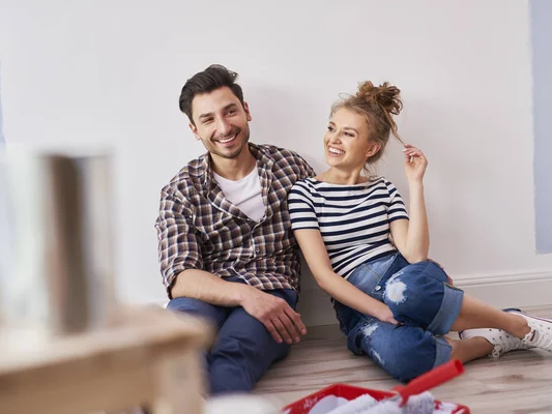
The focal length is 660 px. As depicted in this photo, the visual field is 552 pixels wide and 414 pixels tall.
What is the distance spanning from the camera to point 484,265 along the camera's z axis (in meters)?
1.99

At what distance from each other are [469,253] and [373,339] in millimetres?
654

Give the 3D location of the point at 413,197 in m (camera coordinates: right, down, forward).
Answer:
(0.34, -0.02, 1.65)

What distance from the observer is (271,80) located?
181cm

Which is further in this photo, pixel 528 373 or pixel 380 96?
pixel 380 96

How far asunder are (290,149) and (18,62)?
0.75m

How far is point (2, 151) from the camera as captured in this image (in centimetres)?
49

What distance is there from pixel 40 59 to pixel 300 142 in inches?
28.3

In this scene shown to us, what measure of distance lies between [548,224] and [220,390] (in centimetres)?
128

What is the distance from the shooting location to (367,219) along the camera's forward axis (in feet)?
5.39

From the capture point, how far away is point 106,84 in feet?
5.66

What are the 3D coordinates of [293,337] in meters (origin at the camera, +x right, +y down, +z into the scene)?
(0.04, 0.30, 1.49)

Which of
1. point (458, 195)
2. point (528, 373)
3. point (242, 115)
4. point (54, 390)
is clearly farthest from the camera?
point (458, 195)

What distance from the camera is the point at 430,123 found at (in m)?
1.92

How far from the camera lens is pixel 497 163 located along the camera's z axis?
1973mm

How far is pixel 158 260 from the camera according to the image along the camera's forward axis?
1778 mm

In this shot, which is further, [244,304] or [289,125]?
[289,125]

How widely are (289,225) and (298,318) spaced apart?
0.92ft

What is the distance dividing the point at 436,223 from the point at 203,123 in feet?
2.50

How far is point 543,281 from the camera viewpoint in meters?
2.01

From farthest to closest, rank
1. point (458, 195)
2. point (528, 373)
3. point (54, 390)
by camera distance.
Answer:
point (458, 195), point (528, 373), point (54, 390)

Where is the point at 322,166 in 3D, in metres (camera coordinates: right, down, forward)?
(0.13, -0.12, 1.86)

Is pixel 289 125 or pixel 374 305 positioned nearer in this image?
pixel 374 305
